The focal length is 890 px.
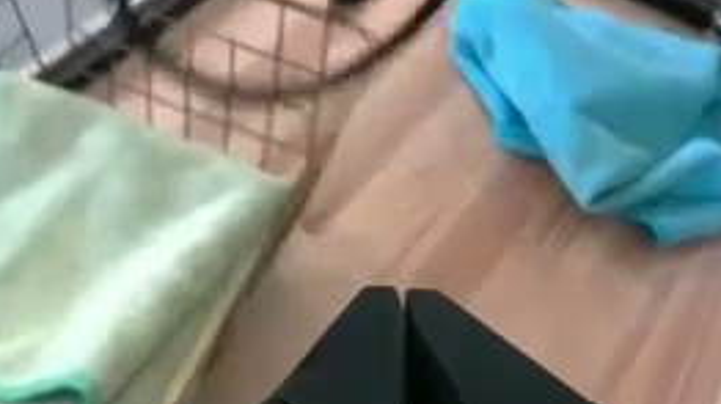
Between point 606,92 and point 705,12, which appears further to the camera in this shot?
point 705,12

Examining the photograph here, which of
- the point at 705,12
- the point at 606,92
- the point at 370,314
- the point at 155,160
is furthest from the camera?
the point at 705,12

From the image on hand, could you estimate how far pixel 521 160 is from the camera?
0.556 m

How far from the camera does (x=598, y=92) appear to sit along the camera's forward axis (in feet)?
1.716

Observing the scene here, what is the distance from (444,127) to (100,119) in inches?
8.57

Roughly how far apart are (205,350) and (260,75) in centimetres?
24.7

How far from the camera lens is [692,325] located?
489 mm

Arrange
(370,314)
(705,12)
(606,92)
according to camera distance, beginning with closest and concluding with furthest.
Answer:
(370,314) → (606,92) → (705,12)

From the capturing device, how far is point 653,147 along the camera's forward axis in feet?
1.716

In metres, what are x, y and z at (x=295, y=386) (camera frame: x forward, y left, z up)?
(0.078, 0.006, -0.016)

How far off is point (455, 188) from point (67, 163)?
0.224 m

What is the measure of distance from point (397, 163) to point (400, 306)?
44.6 cm

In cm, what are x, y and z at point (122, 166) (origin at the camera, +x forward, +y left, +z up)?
(44.3, 11.9, 1.8)

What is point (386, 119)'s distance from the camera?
22.35 inches

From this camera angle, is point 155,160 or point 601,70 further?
point 601,70

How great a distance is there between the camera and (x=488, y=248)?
20.04 inches

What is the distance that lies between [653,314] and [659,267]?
0.033m

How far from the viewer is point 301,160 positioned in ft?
1.760

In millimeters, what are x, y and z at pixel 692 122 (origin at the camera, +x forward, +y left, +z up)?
(543, -200, 48)

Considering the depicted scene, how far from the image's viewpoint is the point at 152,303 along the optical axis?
14.84 inches

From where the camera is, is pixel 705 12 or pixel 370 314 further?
pixel 705 12

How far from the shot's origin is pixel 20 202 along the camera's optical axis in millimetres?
428

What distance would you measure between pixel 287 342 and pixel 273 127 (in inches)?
5.95
